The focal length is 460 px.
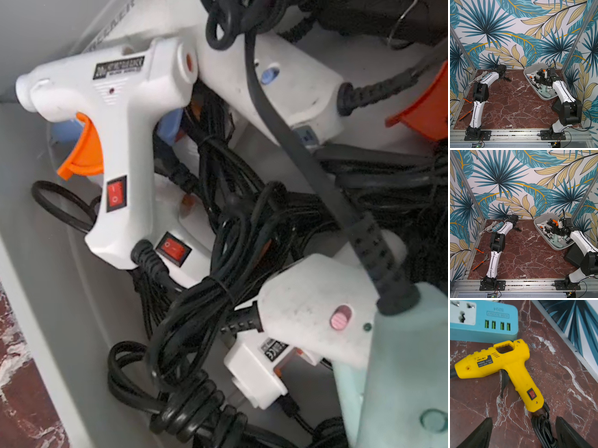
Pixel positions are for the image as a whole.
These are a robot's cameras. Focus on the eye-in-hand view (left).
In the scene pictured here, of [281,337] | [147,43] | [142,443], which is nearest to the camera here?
[281,337]

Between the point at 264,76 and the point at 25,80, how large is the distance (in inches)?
5.39

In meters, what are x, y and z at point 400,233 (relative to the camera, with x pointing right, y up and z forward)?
(0.087, -0.006, 0.229)

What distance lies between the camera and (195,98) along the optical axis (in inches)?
10.67

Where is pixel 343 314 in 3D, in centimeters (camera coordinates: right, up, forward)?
(4.5, -3.3, 17.2)

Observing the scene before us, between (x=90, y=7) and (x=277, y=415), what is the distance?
266mm

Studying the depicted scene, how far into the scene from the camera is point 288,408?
0.235 metres

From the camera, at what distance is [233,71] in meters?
0.223

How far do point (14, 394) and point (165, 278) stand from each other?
7.07 inches

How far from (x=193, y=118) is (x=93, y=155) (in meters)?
0.058

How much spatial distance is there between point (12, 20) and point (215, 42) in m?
0.154

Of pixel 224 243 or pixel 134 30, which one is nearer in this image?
pixel 224 243

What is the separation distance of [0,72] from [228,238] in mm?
180

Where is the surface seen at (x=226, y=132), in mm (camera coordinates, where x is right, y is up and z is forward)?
(1, 45, 261)

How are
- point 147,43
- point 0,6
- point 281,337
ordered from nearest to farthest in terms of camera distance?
point 281,337, point 147,43, point 0,6

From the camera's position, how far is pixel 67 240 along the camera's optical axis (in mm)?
262

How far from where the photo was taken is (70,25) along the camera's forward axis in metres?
0.317

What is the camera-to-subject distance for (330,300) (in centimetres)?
17.3

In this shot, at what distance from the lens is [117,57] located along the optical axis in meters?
0.240

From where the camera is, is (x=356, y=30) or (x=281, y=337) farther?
(x=356, y=30)

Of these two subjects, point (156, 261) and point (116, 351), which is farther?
point (116, 351)

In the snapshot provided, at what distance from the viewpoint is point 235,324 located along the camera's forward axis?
0.617 feet

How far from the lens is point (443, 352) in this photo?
0.424ft
